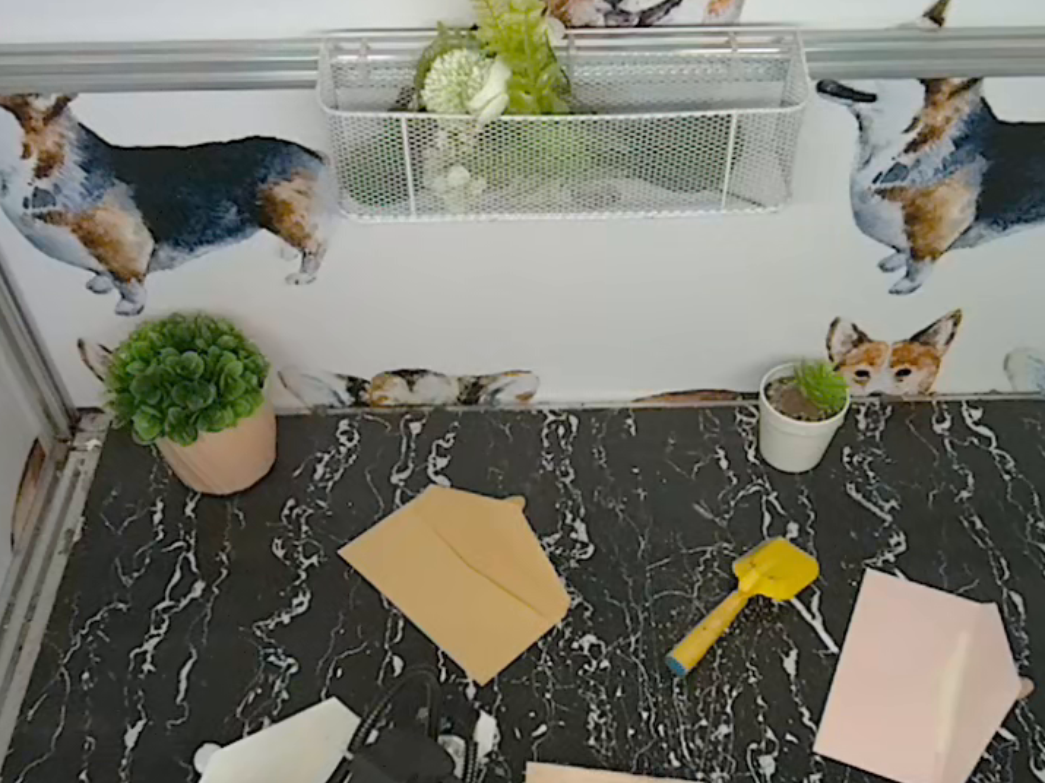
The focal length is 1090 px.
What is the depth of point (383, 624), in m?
1.064
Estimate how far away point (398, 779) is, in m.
0.686
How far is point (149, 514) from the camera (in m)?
1.152
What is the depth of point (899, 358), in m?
1.244
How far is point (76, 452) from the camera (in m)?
1.242
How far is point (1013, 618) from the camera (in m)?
1.062
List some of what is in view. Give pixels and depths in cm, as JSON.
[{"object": "brown kraft envelope", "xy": [472, 568], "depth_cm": 109.1}, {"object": "yellow toy shovel", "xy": [778, 570], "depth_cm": 108.9}, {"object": "small plant white pot", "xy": [803, 398], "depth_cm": 112.5}, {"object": "green plant pink pot", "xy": [193, 390], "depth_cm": 103.8}]
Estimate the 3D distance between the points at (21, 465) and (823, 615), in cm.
87.9
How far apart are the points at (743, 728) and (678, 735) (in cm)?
5.9
